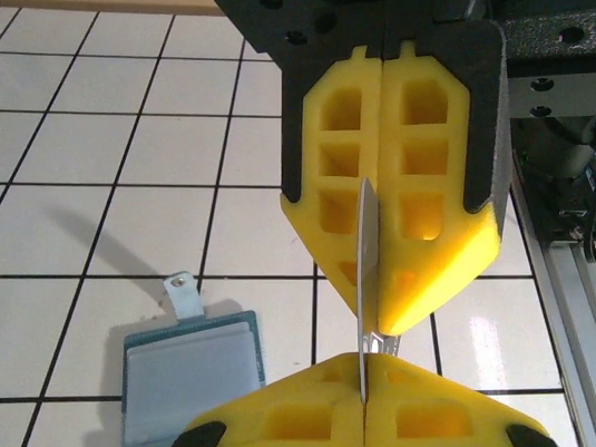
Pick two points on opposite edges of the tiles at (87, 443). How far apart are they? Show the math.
Real span ~ 6.2 cm
Opposite edges: (29, 443), (120, 443)
Span in the image = 120 - 29 = 91 px
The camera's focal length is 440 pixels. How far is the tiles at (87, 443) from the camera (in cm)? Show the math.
Distance = focal length * real span / span in the image = 440 * 6.2 / 91 = 30.0 cm
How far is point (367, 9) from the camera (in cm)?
10.6
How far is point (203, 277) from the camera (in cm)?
38.3
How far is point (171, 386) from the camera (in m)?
0.32
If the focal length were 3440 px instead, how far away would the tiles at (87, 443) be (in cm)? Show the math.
Distance = focal length * real span / span in the image = 3440 * 6.2 / 91 = 234.4 cm
